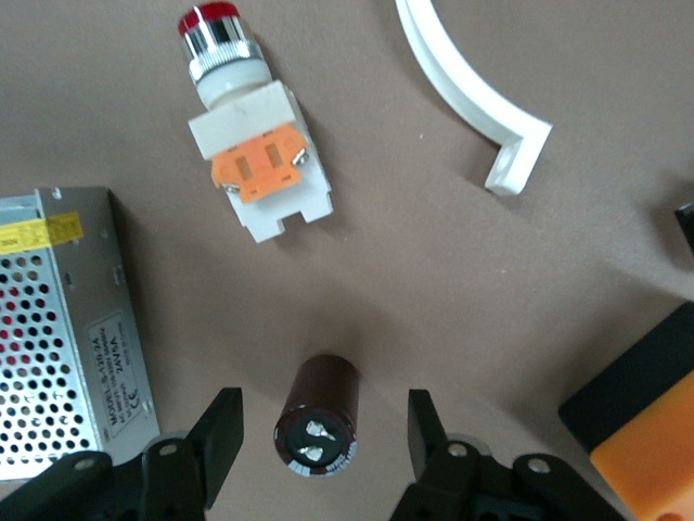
Q1. How far from the camera would you say the spot at (656, 378) is? Tell me briefly.
A1. Looks like 167 mm.

Q2. Camera-to-spot at (174, 201) range? Tell me briefly.
A2. Close to 180 mm.

Q3. Find which of the spot at (422, 78) and the spot at (531, 449) lies farther from the camera. Answer in a sentence.
A3. The spot at (531, 449) is farther.

Q4. So how far away from us is the spot at (79, 78) in this picture? Tell me briefly.
A4. 173 mm.

Q5. Depth of the spot at (200, 277) from the viewer? Tell me briefly.
A5. Close to 185 mm.

Q6. What distance is the spot at (592, 355) from the camera at? Tell me briefly.
A6. 182 mm from the camera.

